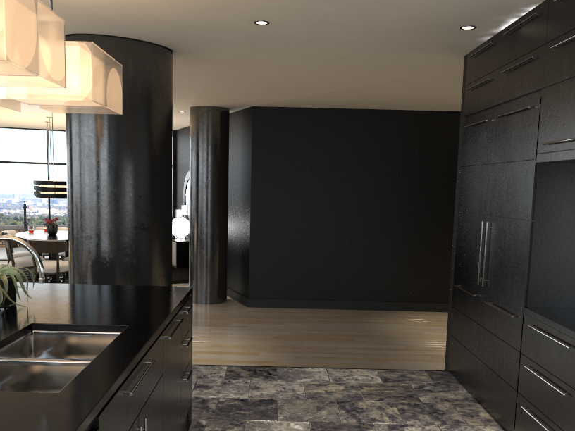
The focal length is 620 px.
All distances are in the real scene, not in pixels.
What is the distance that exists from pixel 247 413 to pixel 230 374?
84 cm

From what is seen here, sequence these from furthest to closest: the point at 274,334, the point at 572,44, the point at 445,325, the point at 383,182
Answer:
the point at 383,182
the point at 445,325
the point at 274,334
the point at 572,44

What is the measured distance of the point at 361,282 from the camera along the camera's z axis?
860 centimetres

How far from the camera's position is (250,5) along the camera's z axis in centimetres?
378

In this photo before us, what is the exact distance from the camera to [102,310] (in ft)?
9.74

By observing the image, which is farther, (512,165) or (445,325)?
(445,325)

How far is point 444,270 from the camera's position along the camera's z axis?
28.3 ft

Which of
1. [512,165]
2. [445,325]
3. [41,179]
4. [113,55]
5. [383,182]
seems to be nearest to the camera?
[512,165]

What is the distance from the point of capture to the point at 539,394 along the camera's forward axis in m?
3.29

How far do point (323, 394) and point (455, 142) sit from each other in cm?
515

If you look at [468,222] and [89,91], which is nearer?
[89,91]

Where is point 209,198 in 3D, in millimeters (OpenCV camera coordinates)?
(-1078, -224, 8633)

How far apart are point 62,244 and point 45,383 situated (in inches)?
291

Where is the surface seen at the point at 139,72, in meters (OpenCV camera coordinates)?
(-1.11, -1.07, 4.75)

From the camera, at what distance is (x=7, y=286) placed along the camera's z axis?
9.50ft

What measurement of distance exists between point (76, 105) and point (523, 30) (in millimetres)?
2592

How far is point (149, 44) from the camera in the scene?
4801 millimetres

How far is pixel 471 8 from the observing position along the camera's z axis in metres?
3.77

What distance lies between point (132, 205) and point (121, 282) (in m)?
0.59

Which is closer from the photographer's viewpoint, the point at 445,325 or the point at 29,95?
the point at 29,95

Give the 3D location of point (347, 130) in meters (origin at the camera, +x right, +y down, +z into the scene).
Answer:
(0.81, -1.13, 8.50)

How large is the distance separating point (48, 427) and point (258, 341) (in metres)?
5.22

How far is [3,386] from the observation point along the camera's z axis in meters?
2.20
